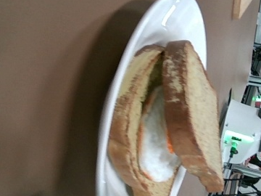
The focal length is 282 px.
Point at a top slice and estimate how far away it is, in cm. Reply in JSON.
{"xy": [191, 110], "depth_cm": 20.6}
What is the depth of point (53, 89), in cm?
15.8
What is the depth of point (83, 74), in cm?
18.1
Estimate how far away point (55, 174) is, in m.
0.174
